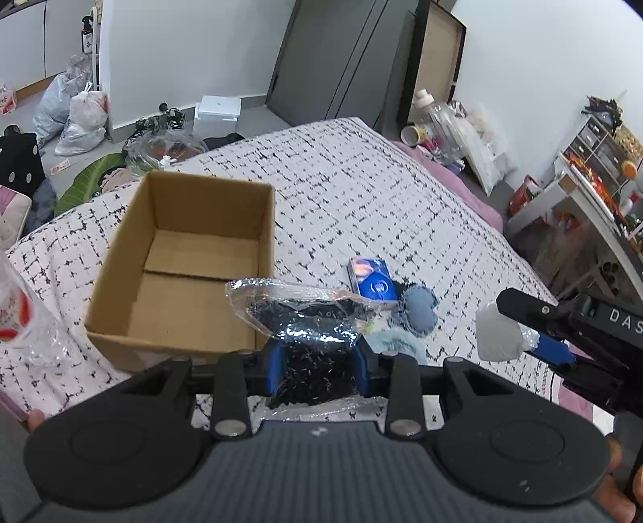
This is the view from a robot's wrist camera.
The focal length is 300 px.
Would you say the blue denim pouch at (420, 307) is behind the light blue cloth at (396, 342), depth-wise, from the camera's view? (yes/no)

yes

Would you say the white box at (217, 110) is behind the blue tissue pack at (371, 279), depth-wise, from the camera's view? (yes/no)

yes

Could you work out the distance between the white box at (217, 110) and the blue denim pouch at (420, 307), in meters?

around 1.221 m

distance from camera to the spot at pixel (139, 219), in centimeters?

around 28.3 cm

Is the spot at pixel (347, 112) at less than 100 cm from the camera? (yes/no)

no

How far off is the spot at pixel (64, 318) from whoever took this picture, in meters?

around 0.243 m

